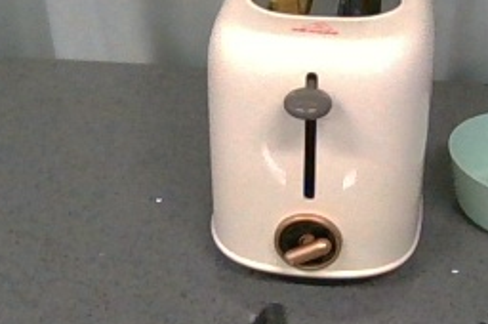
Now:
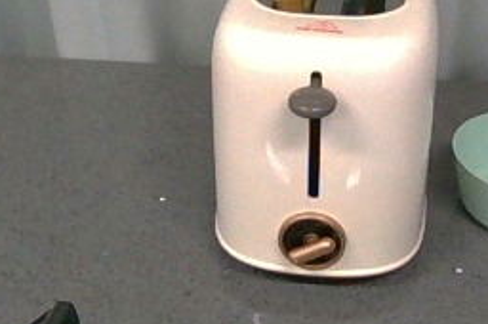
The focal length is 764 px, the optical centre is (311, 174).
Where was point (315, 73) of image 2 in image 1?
[311, 74]
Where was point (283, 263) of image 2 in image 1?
[279, 265]
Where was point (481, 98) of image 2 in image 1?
[477, 99]
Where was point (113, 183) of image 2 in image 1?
[110, 185]
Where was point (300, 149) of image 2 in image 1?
[296, 150]
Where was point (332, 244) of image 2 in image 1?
[328, 245]
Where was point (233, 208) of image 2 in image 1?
[229, 209]
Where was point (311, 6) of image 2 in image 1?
[307, 7]
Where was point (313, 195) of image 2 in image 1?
[309, 196]
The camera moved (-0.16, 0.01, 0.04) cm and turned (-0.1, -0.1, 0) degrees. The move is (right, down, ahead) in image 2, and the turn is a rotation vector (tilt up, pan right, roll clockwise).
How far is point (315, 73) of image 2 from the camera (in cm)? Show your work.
Same point in image 1: (311, 74)
Lens distortion: small
Without the rotation = (311, 74) rotated by (0.1, 0.1, 0) degrees = (312, 73)
Disparity in x = 312 − 315 = -3 px, too small to triangulate
Estimated depth ≈ 38.9 cm
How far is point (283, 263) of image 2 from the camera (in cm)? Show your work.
Same point in image 1: (279, 265)
Lens distortion: small
Without the rotation = (279, 265) rotated by (0.1, 0.1, 0) degrees = (280, 264)
Disparity in x = 280 − 283 = -3 px, too small to triangulate
Estimated depth ≈ 45.6 cm
